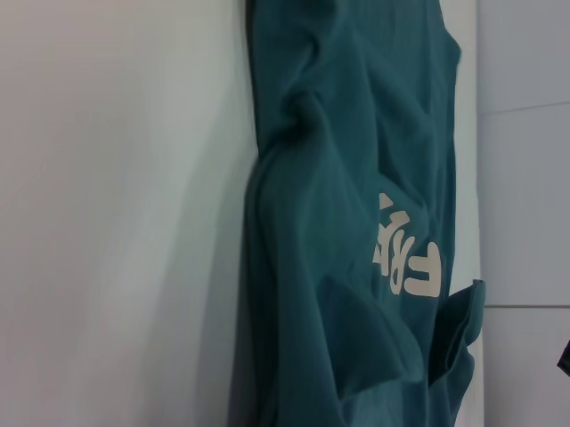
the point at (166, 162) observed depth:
17.8 cm
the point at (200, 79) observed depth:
20.0 cm
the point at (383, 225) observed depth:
39.7 cm
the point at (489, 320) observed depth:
95.2 cm
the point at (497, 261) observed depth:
97.9 cm
